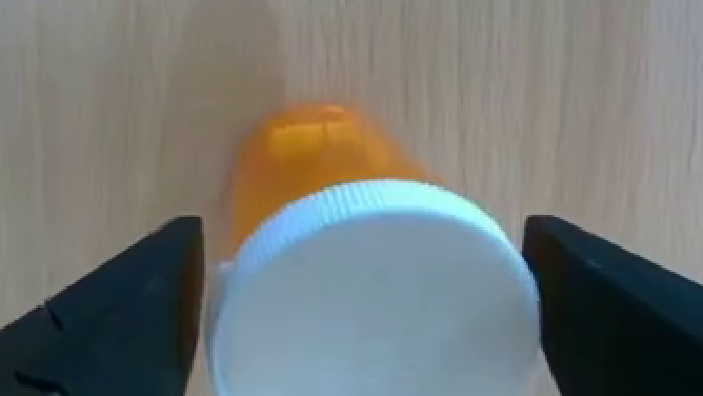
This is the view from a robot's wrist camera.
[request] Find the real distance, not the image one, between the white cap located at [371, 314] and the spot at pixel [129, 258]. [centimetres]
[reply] Straight line: 3.2 centimetres.
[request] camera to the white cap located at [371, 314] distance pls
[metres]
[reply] That's 0.087 metres.
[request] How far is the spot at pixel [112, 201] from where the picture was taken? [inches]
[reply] Approximately 5.9 inches.
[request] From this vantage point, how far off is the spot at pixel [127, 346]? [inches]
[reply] Its depth is about 2.8 inches.
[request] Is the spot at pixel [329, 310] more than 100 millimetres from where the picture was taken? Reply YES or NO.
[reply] NO
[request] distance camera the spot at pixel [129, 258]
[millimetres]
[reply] 87 millimetres, roughly.
